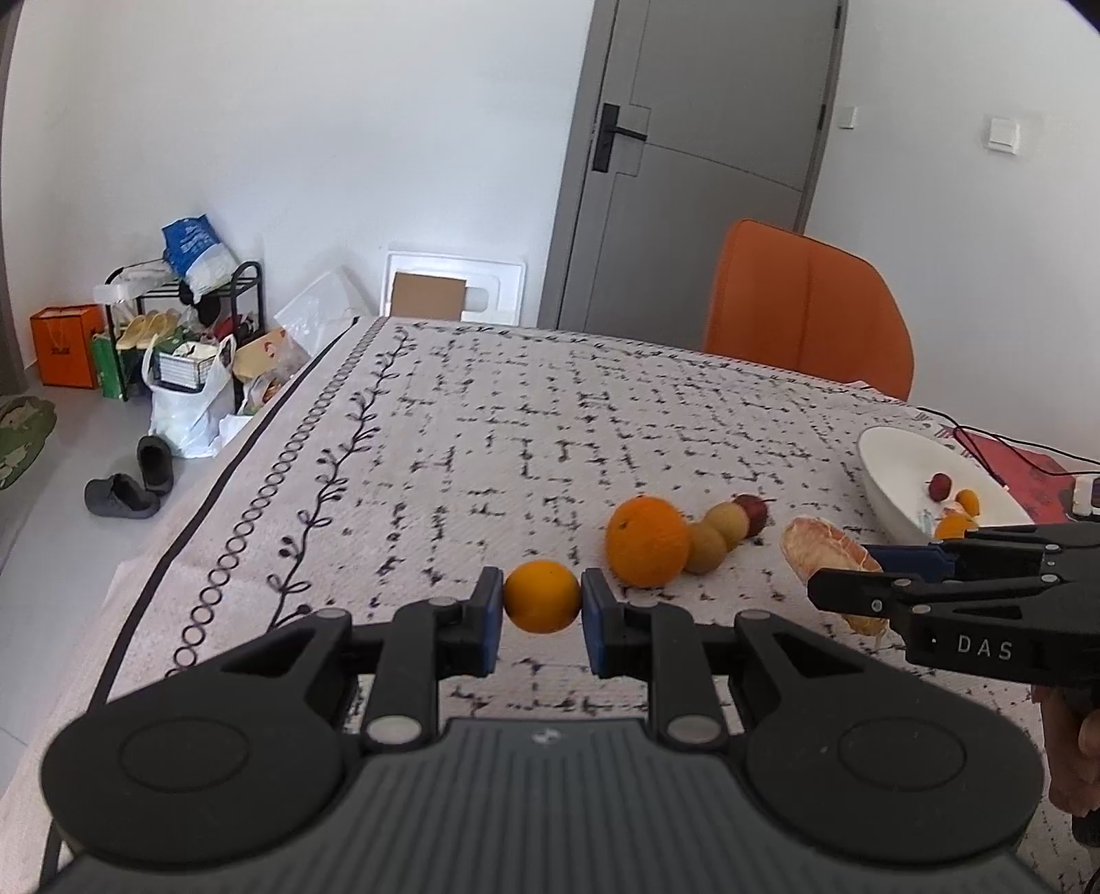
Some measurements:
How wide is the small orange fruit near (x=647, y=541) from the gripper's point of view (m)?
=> Close to 0.040 meters.
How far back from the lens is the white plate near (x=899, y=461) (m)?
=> The depth is 0.362 meters.
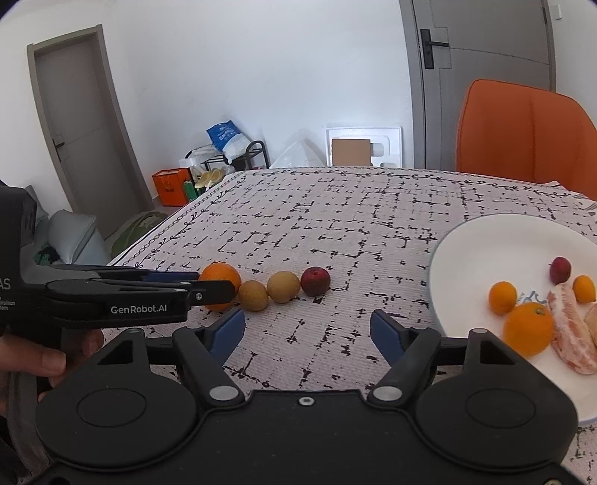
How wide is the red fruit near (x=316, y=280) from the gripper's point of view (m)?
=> Close to 0.025 meters.
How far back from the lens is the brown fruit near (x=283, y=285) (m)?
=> The depth is 0.228 meters.
